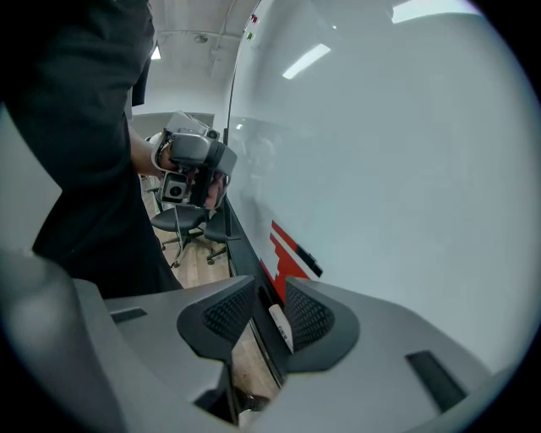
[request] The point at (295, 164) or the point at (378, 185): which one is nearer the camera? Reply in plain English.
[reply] the point at (378, 185)
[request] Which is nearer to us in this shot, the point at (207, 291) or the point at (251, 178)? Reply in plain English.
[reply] The point at (207, 291) is closer to the camera.
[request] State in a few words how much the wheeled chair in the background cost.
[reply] Can't tell from the photo.
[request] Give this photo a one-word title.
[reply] Whiteboard
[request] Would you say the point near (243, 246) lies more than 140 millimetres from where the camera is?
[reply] yep
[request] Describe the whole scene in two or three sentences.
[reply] A gripper with dark, textured fingertips is held close to a large, glossy white board in a bright room. To the left stands a person in dark clothing, with a hand on a grey device that has a small camera attached. Dark chairs stand on a wood-look floor in the background.
